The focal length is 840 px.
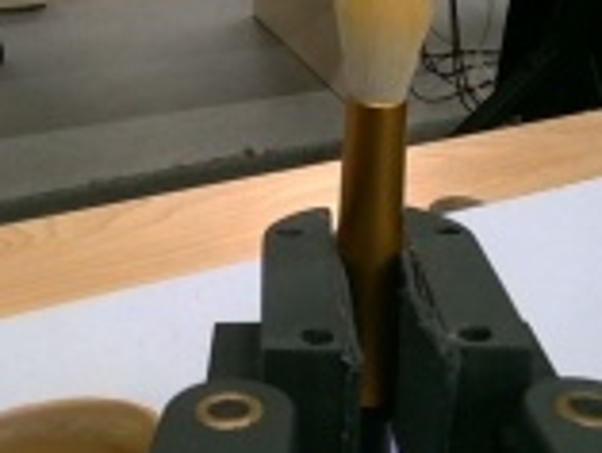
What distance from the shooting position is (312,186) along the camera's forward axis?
52.4cm

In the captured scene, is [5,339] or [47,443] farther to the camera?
[5,339]

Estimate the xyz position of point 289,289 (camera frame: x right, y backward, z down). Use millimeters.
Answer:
(-1, -90, 7)

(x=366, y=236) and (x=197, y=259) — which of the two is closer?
(x=366, y=236)

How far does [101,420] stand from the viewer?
0.24 meters

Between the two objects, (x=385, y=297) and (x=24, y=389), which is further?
(x=24, y=389)

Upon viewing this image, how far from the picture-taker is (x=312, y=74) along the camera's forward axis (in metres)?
1.94

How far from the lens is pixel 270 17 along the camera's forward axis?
2.08 m

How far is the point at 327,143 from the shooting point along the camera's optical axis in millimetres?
1697

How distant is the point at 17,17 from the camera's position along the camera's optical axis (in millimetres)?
2014

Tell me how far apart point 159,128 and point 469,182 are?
121.0cm

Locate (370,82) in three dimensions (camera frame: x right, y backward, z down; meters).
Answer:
(0.008, -0.094, -0.016)

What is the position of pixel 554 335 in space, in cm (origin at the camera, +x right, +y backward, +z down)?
(12.3, -40.9, 5.3)

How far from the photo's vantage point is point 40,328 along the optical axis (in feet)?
1.22

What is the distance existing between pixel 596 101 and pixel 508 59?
0.19m

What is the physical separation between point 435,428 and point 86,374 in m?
0.29

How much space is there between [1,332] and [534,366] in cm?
32.9

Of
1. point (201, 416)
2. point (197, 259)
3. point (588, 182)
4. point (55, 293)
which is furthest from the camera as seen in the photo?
point (588, 182)

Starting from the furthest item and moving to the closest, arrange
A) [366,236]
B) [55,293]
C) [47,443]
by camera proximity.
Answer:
[55,293], [47,443], [366,236]

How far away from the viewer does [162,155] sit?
159.5 cm

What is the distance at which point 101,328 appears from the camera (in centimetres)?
37.7

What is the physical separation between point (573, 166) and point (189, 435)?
54.9 cm

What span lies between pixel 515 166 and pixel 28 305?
332mm
